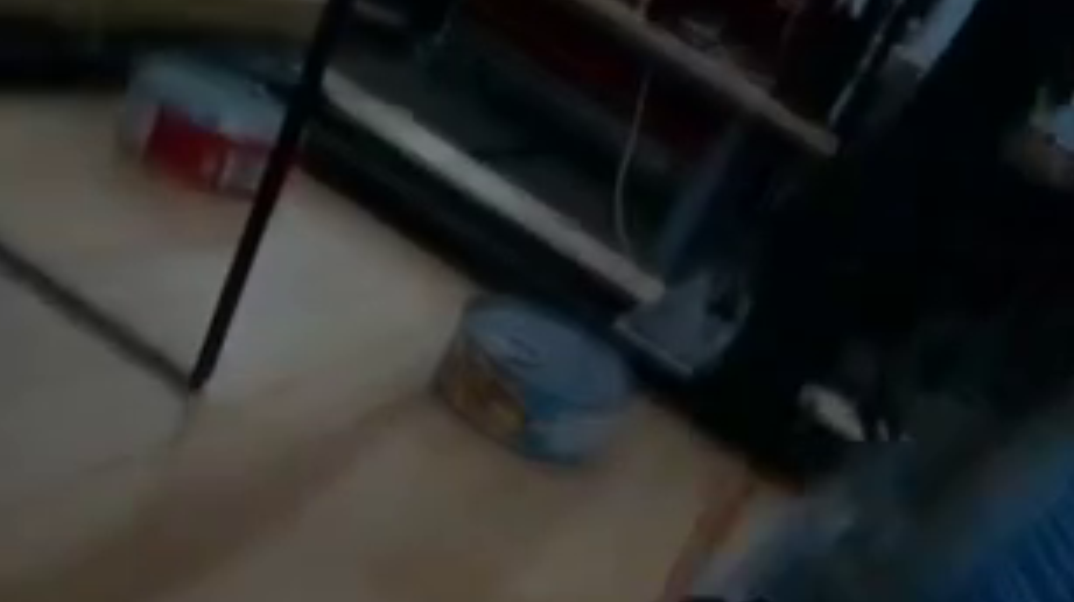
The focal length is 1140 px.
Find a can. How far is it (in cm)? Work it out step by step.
Position in the image: (533, 379)
Opposite edges: (451, 341), (617, 424)
Size in the image = sqrt((617 - 451)^2 + (424 - 341)^2) = 186 px
Physical size ≈ 8.0 cm
Distance = focal length * physical size / size in the image = 1140 * 8.0 / 186 = 49.0 cm
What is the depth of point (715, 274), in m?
0.750
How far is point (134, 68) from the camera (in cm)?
60.3
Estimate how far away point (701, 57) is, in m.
2.682
